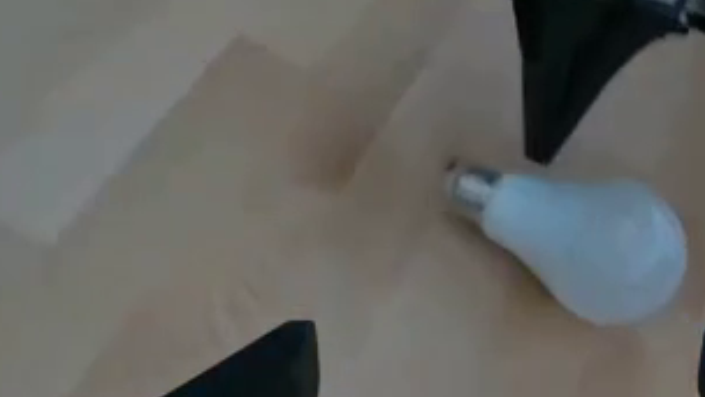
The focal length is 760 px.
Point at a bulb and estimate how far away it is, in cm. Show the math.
Pixel: (597, 235)
Opposite edges: (561, 300), (569, 184)
Span in pixels = √((569 - 561)² + (300 - 184)²) = 116 px
Actual span ≈ 4.9 cm
Depth = focal length · actual span / span in pixels = 760 · 4.9 / 116 = 32.1 cm
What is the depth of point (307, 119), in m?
0.359
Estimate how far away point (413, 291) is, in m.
0.326
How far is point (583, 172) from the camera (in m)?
0.376
